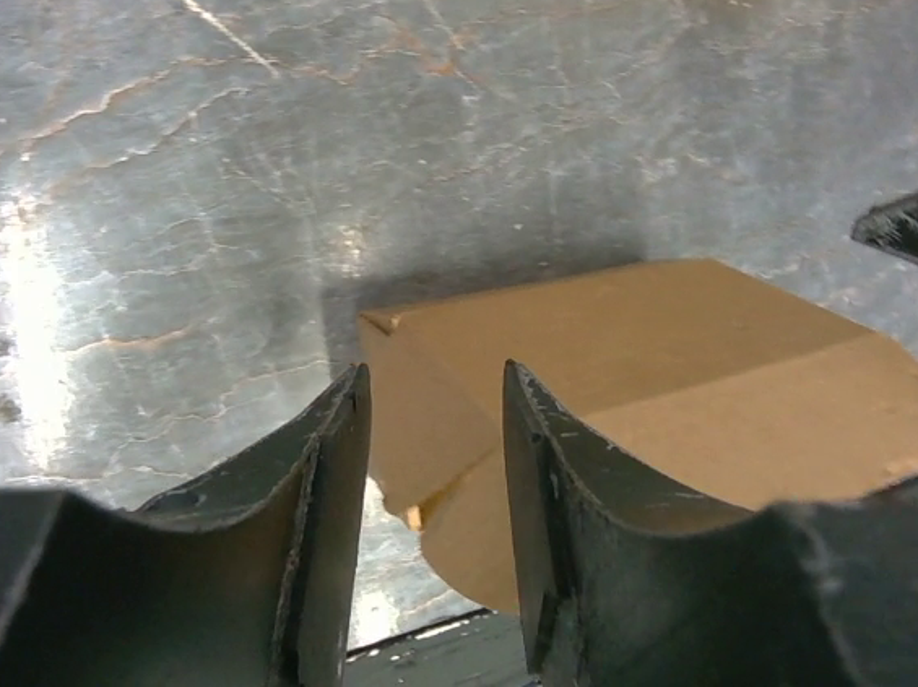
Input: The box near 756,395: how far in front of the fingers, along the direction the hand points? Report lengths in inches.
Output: 1.3 in
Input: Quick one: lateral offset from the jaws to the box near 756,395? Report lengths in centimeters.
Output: Right 11.0 cm
